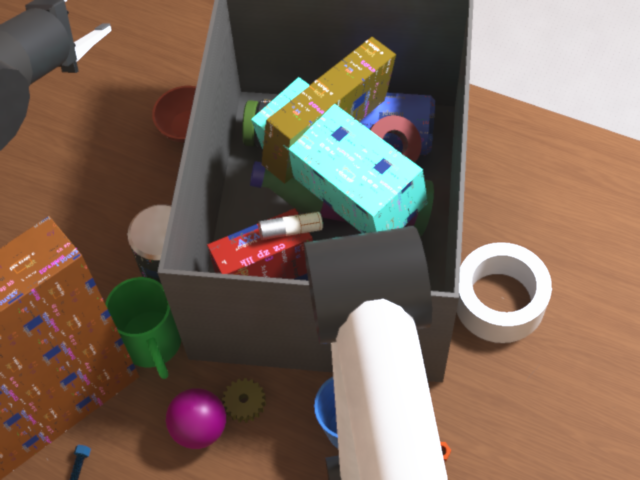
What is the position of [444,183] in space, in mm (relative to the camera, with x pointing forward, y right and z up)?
(1346, 160, 73)

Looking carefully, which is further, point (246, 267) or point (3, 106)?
point (246, 267)

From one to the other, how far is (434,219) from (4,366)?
56.3cm

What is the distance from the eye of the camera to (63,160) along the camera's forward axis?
1.387 meters

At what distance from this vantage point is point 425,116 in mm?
1308

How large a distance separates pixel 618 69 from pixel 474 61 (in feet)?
1.048

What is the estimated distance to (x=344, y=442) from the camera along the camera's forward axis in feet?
2.979

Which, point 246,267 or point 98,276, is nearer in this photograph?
point 246,267

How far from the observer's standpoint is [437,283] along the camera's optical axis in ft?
4.185

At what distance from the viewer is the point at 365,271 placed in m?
0.685

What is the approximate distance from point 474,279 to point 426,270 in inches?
23.24

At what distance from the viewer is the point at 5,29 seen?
963 millimetres

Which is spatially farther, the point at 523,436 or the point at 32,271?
the point at 523,436

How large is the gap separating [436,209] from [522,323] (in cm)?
20.5

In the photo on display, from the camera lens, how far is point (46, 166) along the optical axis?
1.383 metres

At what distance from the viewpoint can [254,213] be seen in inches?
52.49

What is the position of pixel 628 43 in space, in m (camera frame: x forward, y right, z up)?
(2.376, 0.699, 0.445)

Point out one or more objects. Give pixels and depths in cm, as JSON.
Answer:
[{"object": "mug", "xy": [141, 315], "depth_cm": 126.6}]
